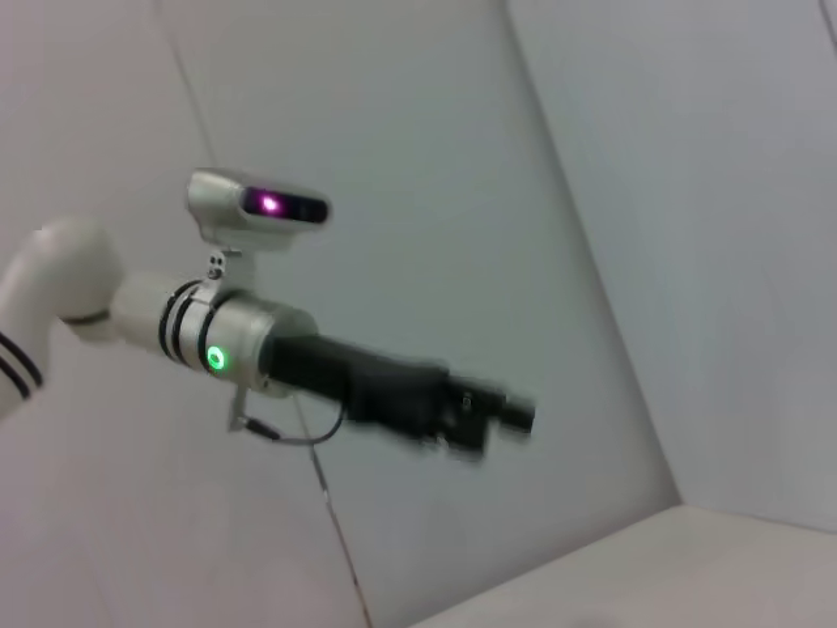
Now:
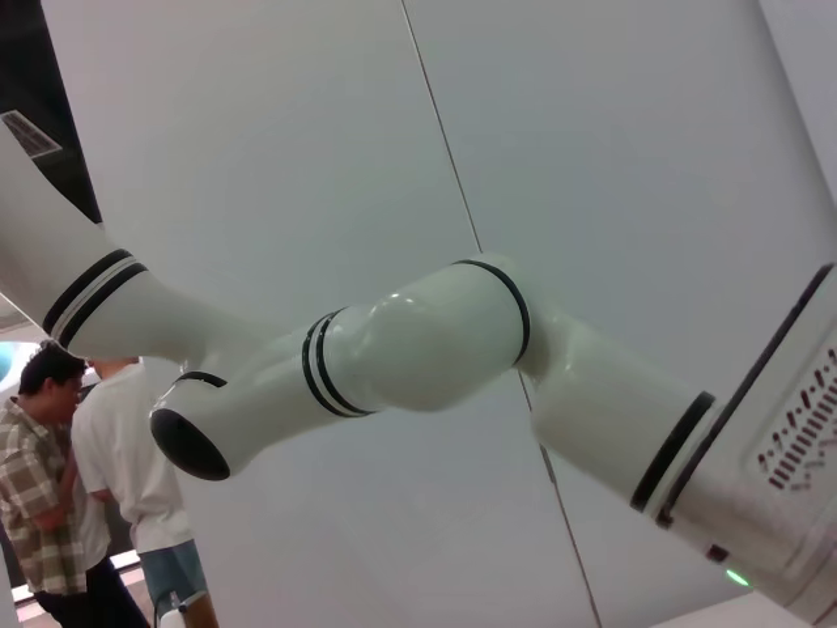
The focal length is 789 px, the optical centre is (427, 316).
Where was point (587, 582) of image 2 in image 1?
[361, 586]
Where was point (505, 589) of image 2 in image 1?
[278, 604]
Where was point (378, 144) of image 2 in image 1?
[128, 144]
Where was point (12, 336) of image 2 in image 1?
out of view
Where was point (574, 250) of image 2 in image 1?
[342, 256]
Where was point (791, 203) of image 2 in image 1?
[540, 210]
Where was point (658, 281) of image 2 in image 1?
[423, 285]
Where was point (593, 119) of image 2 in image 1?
[356, 125]
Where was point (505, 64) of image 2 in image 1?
[265, 65]
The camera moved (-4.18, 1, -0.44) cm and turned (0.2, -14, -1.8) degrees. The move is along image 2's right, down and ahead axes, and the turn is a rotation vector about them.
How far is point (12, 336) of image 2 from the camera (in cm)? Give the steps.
In image 1: out of view, so can't triangulate
Depth by eye ≈ 441.9 cm
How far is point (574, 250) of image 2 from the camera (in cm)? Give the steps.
In image 1: (342, 256)
Lens distortion: small
Without the rotation = (342, 256) rotated by (-0.2, 14, 1.8) degrees = (538, 259)
Parallax in x = 538 - 574 = -36 px
Pixels from centre = 538 - 427 = 111 px
Depth = (focal length · move right - pixels from centre · move ahead) / parallax = (789 · (-4.18) - 111 · (-0.44)) / (-36) = (-3298.02 - (-48.84)) / (-36) = -3249.18 / (-36) = 90.3 cm
